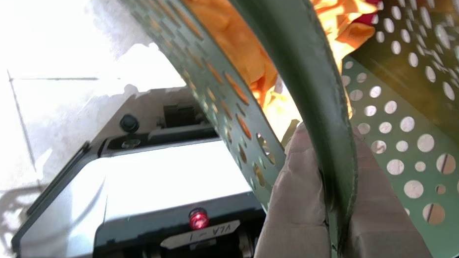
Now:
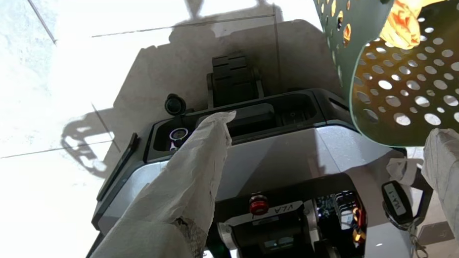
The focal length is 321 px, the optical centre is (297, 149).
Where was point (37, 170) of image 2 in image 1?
out of view
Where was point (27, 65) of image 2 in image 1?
out of view
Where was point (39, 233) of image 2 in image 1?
out of view
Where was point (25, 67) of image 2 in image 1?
out of view
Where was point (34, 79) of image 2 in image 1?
out of view
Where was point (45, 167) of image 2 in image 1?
out of view
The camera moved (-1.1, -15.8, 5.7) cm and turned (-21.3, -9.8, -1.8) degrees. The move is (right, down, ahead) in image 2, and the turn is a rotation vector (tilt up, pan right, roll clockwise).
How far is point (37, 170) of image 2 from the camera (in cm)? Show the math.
Match in image 1: out of view, so can't triangulate
Estimated depth ≈ 66.5 cm
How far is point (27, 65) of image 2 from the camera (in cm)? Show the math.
Match in image 1: out of view, so can't triangulate
Estimated depth ≈ 52.3 cm
